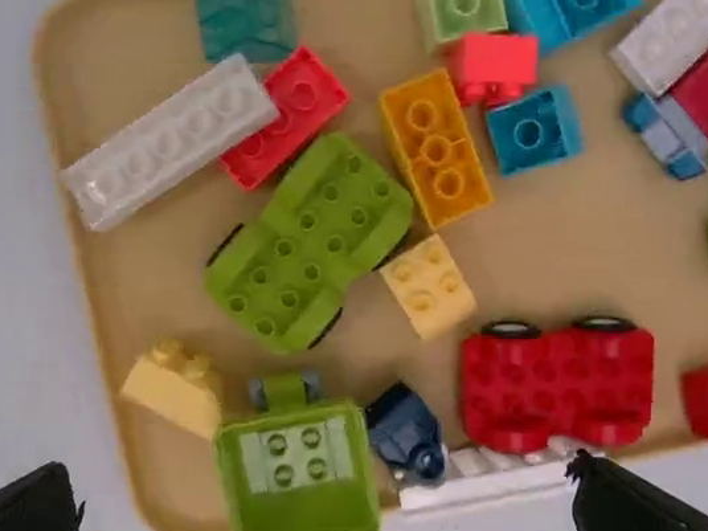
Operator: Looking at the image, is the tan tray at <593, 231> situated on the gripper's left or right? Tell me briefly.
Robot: Confirmed: right.
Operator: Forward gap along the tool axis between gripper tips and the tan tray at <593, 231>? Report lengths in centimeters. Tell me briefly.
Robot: 18.3 cm forward.
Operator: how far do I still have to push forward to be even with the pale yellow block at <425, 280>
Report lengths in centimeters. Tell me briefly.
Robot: Approximately 14.9 cm.
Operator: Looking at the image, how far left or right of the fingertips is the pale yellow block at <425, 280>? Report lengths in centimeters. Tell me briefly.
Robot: Close to 4.6 cm right.
